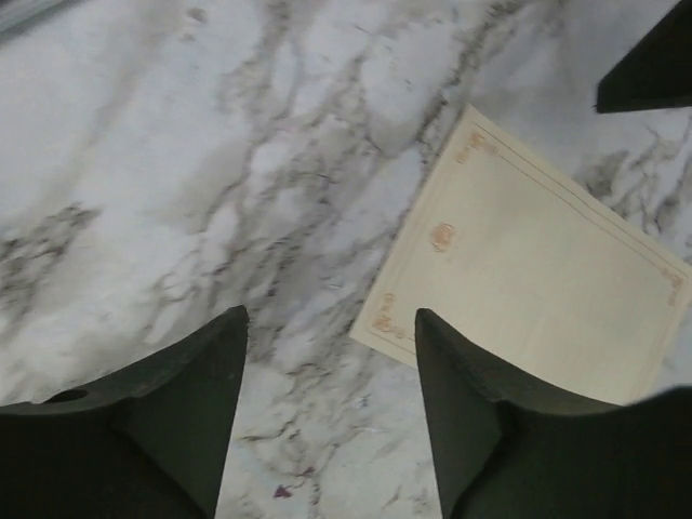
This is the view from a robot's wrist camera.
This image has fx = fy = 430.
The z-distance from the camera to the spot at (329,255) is 23 centimeters.
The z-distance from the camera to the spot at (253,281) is 22 centimeters.
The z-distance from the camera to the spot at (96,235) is 20 centimeters.
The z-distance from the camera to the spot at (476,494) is 8 centimeters.
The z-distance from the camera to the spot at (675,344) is 29 centimeters.
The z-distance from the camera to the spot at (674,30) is 15 centimeters.
